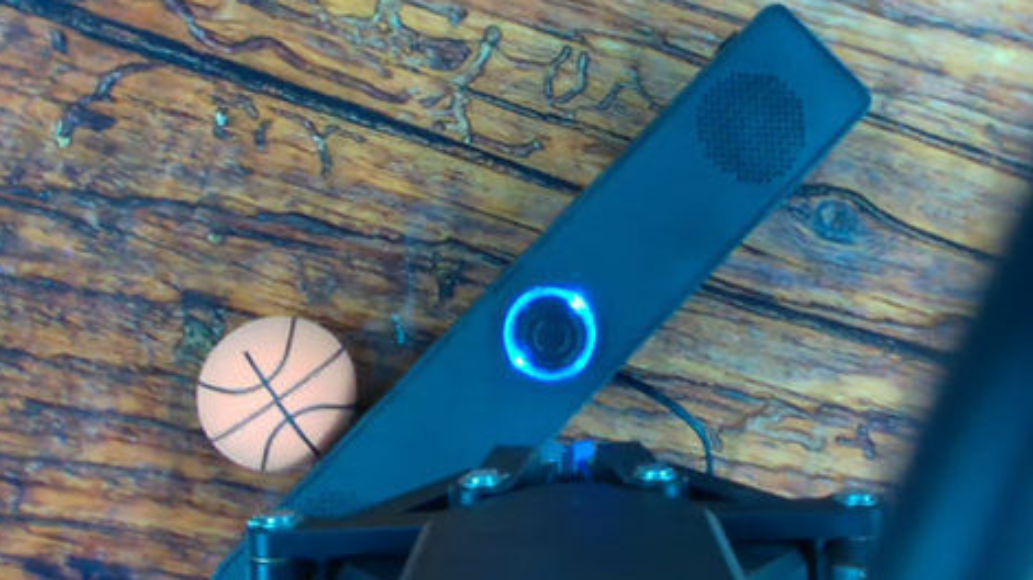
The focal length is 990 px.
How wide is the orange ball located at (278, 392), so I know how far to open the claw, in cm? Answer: 5.9 centimeters, roughly.
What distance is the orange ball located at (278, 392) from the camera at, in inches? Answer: It's 14.8 inches away.
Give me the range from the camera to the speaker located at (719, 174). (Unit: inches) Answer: It's roughly 15.5 inches from the lens.
